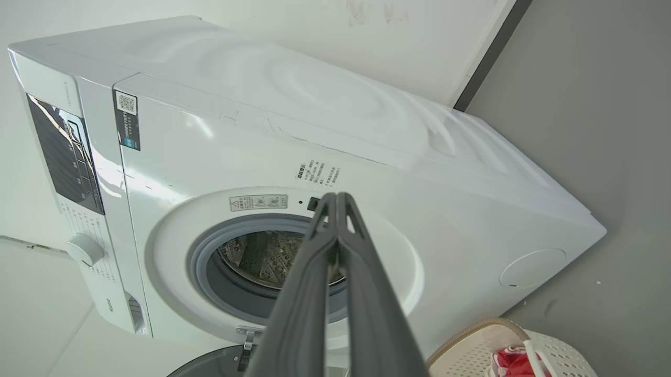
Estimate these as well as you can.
- Is the surface at (374, 58) out past 42 cm from the camera? Write 1 for yes and 0 for no.
= 1
- What's the distance from my viewpoint to the surface at (61, 324)? (Unit: centimeters) Roughly is fine. Number only.
= 92
- Guess how far the surface at (62, 278) is from the lens. (Unit: centimeters) Roughly is fine. Number only.
= 100
